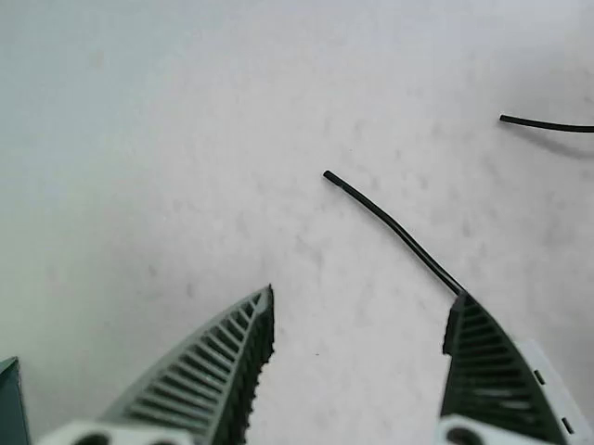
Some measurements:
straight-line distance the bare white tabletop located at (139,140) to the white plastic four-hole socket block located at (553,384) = 294 mm
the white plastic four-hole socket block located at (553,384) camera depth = 201 mm
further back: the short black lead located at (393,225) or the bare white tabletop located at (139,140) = the bare white tabletop
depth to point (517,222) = 230 mm
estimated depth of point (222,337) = 104 mm
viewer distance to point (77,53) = 349 mm
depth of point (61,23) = 365 mm
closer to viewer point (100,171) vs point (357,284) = point (357,284)
